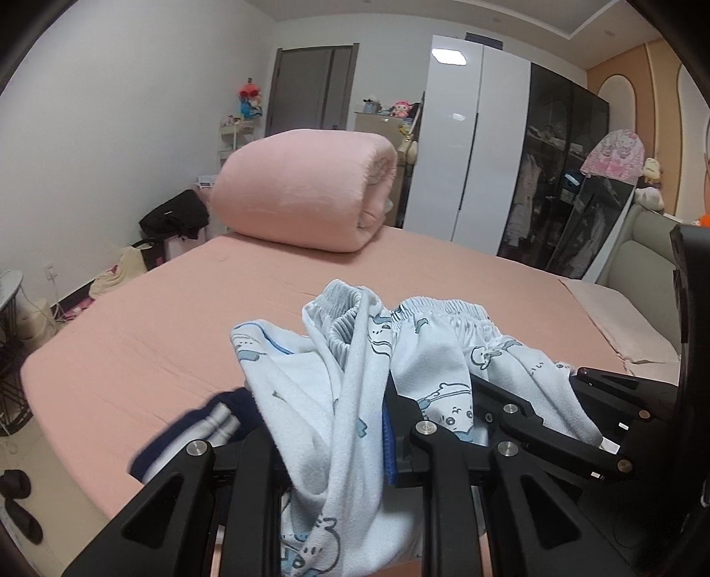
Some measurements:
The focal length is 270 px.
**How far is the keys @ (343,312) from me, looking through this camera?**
can't see any keys

**Point to the rolled pink quilt, then give the depth in mm.**
(306,191), 714 millimetres

**Point to a pink bed.**
(178,310)

